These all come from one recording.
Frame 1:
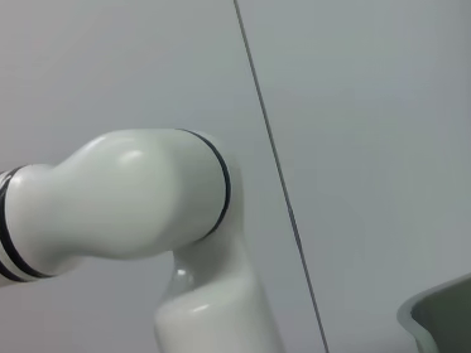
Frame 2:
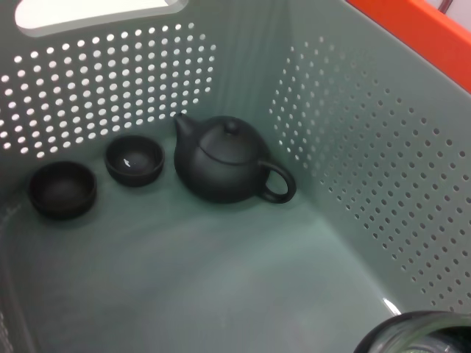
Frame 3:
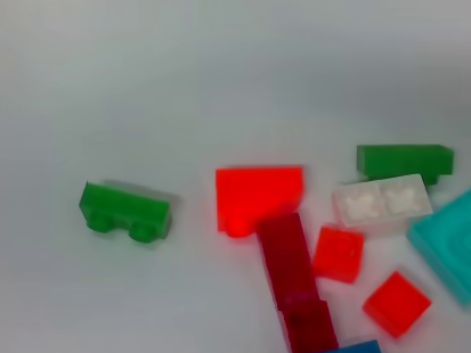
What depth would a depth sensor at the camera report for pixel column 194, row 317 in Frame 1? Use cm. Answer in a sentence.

The depth of pixel column 194, row 317 in Frame 1 is 43.7 cm.

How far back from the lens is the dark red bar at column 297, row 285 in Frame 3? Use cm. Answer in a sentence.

The camera is separated from the dark red bar at column 297, row 285 in Frame 3 by 24.1 cm.

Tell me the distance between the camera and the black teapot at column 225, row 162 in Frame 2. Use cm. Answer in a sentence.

Measured from the camera, the black teapot at column 225, row 162 in Frame 2 is 36.6 cm away.

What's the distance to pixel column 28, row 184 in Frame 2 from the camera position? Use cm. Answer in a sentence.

The image puts pixel column 28, row 184 in Frame 2 at a depth of 34.3 cm.

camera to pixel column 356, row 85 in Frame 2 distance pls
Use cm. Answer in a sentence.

The camera's distance to pixel column 356, row 85 in Frame 2 comes out to 32.0 cm.

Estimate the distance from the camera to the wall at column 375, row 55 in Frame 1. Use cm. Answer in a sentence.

Looking through the camera, the wall at column 375, row 55 in Frame 1 is about 82.3 cm away.

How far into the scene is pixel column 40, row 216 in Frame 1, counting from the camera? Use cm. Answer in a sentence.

In camera coordinates, pixel column 40, row 216 in Frame 1 has a depth of 40.5 cm.

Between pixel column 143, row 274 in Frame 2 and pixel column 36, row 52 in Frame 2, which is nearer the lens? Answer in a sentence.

In the comparison between pixel column 36, row 52 in Frame 2 and pixel column 143, row 274 in Frame 2, the closer to the camera is pixel column 36, row 52 in Frame 2.

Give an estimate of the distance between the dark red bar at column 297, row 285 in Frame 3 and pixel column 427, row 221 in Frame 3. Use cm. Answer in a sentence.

The actual distance between the dark red bar at column 297, row 285 in Frame 3 and pixel column 427, row 221 in Frame 3 is close to 5.4 cm.

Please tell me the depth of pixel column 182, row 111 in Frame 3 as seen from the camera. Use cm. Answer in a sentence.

The z-distance from the camera to pixel column 182, row 111 in Frame 3 is 28.0 cm.

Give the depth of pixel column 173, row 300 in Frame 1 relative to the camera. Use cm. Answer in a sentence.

The depth of pixel column 173, row 300 in Frame 1 is 44.8 cm.

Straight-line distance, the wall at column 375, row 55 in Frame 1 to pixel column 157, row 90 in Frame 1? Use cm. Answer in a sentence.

A straight line from the wall at column 375, row 55 in Frame 1 to pixel column 157, row 90 in Frame 1 would be 23.8 cm long.

